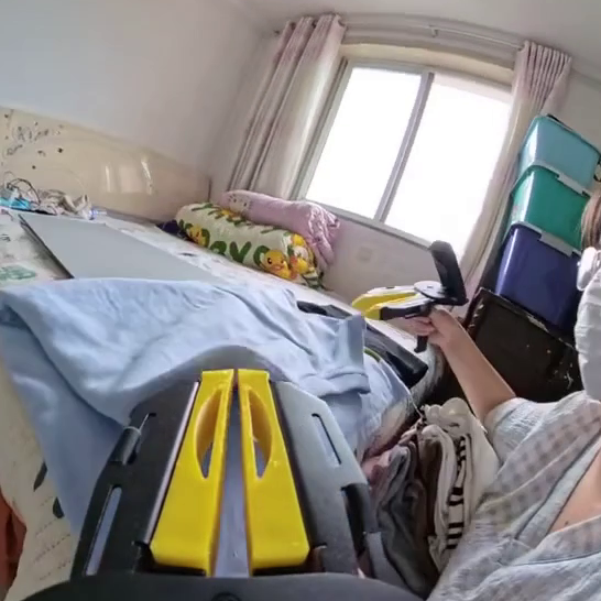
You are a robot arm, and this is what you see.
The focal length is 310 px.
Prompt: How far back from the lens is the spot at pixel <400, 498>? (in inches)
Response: 21 inches

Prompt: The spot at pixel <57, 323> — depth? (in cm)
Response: 26 centimetres

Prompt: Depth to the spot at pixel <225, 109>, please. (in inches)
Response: 138 inches

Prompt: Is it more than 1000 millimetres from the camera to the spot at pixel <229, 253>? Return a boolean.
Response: true

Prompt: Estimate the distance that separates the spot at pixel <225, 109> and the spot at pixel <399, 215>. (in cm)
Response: 245 centimetres

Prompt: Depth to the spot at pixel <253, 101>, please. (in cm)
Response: 329 centimetres

